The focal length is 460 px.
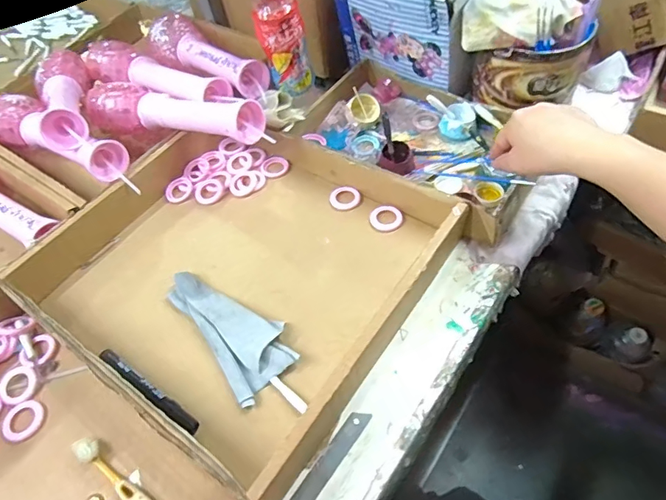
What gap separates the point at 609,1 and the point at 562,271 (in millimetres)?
452

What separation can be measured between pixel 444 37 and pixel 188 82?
1.115 feet

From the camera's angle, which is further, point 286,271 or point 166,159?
point 166,159

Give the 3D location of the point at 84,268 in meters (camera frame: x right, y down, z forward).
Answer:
(-0.296, 0.022, 0.551)

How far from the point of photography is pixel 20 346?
1.602 ft

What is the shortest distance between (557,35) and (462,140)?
155 mm

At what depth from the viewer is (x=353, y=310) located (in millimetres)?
481

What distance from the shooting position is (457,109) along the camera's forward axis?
61.5 centimetres

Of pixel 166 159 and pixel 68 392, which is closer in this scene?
pixel 68 392

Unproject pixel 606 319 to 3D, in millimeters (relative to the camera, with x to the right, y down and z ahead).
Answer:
(554, 141, 947)

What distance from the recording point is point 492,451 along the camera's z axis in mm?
1036

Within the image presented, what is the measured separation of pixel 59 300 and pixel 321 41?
489 mm

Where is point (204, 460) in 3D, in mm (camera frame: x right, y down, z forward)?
(-99, 162, 359)

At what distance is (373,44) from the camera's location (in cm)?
64.1

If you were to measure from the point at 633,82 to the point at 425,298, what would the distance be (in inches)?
17.31

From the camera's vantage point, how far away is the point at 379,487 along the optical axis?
1.270 ft

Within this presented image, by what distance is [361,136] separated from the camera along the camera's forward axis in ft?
2.07

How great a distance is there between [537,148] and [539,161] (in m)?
0.01

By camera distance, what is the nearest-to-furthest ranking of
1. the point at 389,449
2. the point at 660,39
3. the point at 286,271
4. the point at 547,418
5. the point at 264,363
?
the point at 389,449
the point at 264,363
the point at 286,271
the point at 660,39
the point at 547,418

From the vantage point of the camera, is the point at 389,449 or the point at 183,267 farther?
the point at 183,267

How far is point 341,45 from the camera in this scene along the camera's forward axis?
0.69m

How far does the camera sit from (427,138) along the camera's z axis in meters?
0.63

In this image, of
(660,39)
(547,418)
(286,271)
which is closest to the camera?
(286,271)
